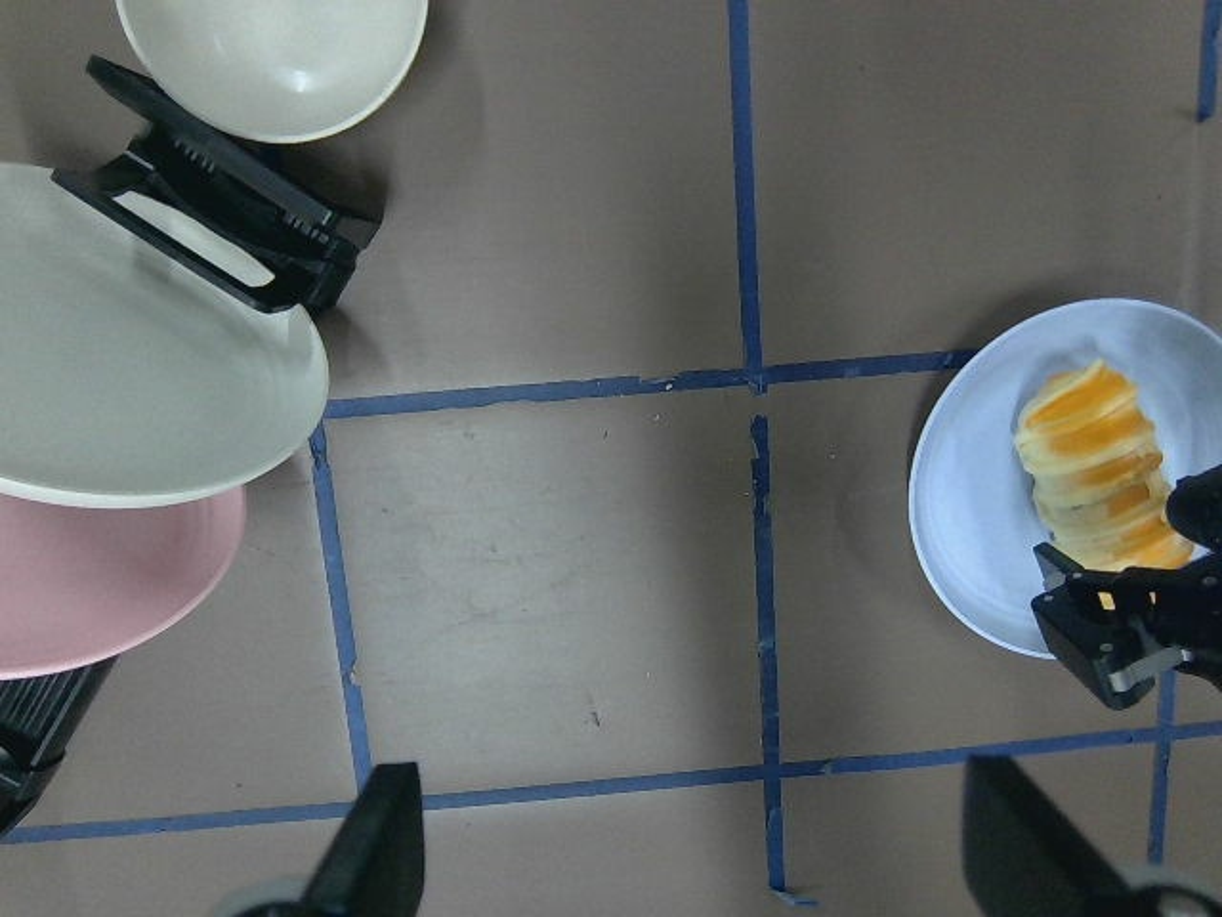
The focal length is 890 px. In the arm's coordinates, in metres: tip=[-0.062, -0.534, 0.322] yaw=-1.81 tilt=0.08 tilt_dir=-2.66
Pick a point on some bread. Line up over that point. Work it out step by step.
Bread: pixel (1083, 438)
Where the gripper would land: (611, 463)
Gap right in the picture ≈ 0.239 m
Gap up in the picture ≈ 0.014 m
Picture right, in the arm's axes = (cos(yaw), sin(yaw)) = (cos(-1.81), sin(-1.81)) = (-0.237, -0.972)
Picture up, in the arm's axes = (-sin(yaw), cos(yaw)) = (0.972, -0.237)
Move = gap right × picture right + gap up × picture up = 0.239 × (-0.237, -0.972) + 0.014 × (0.972, -0.237) = (-0.043, -0.236) m
Goal = tip + move = (-0.062, -0.534) + (-0.043, -0.236) = (-0.105, -0.770) m
Distance to move = √((-0.043)² + (-0.236)²) = 0.240 m
Lined up already (within 0.02 m)? 0.240 ≥ 0.02, so no
